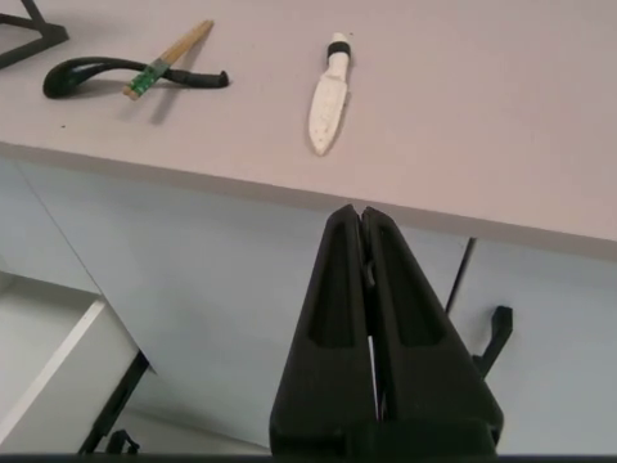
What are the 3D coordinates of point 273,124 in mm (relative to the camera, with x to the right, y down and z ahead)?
(-28, -84, 332)

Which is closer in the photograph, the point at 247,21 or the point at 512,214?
the point at 512,214

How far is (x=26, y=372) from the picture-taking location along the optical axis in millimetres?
606

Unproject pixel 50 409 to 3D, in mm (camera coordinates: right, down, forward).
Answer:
(-300, 208, 503)

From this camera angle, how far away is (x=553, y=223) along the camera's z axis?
0.857ft

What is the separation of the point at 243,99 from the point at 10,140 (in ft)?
0.588

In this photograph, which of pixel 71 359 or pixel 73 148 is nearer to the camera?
pixel 73 148

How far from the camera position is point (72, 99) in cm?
36.4

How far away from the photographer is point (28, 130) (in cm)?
33.7

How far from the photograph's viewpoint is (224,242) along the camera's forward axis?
36.2 cm

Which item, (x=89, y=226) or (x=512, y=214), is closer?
(x=512, y=214)

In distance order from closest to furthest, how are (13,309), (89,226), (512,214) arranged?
(512,214), (89,226), (13,309)

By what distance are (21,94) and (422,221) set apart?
0.359 m

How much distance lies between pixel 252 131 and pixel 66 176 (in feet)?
0.548

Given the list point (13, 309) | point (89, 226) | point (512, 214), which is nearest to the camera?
point (512, 214)

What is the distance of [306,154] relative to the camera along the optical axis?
309 mm

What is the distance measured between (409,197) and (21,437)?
0.490m

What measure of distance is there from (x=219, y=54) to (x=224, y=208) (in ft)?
0.575

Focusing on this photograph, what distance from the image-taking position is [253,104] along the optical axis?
1.145ft

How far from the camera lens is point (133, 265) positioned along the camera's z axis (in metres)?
0.440

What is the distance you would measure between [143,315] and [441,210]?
408 mm

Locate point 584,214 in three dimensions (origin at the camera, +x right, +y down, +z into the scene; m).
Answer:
(0.180, -0.011, 0.264)

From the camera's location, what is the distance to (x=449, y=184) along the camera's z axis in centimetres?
28.6
